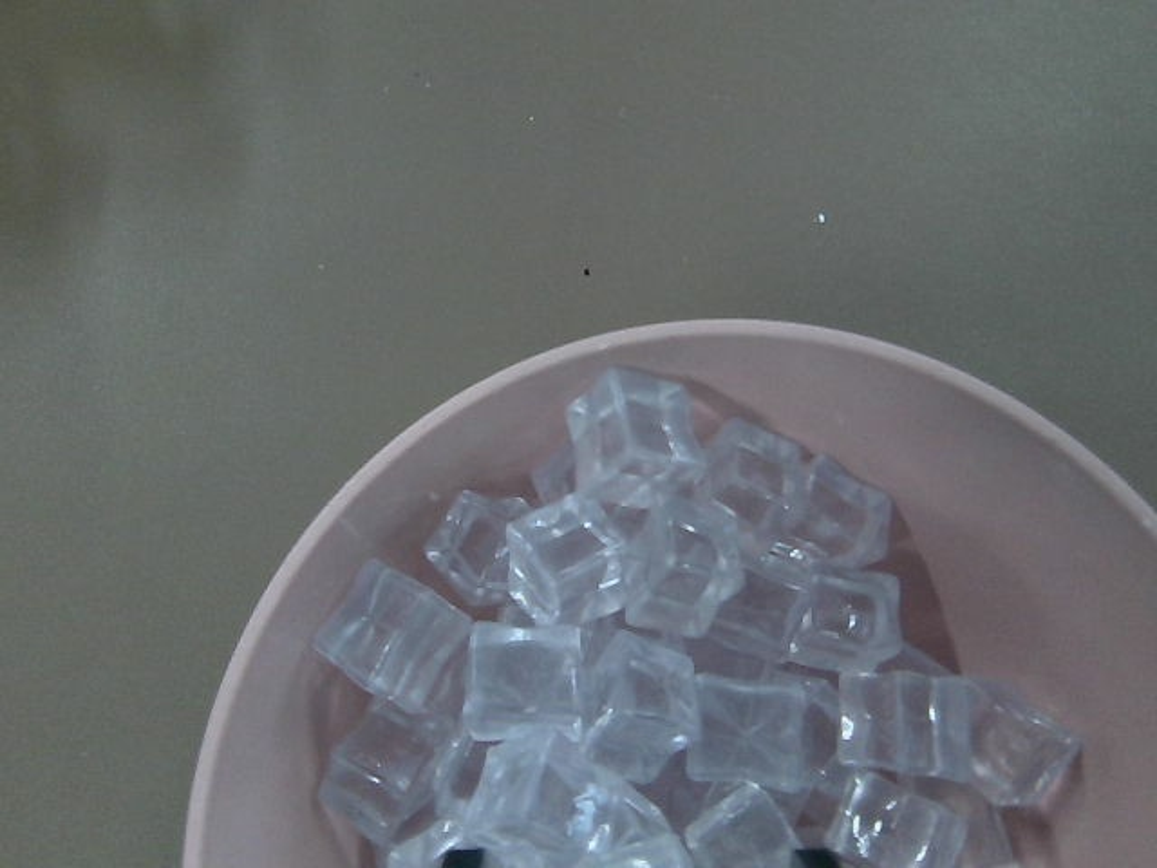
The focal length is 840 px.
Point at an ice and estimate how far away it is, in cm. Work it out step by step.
Pixel: (519, 668)
Edge pixels: (467, 681), (577, 681)
Size in the image = 577 - 467 = 110 px
Physical size ≈ 2.5 cm
Depth = focal length × physical size / size in the image = 840 × 2.5 / 110 = 19.1 cm
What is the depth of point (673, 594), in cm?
18.6
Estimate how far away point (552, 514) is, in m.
0.185
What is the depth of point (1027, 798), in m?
0.188
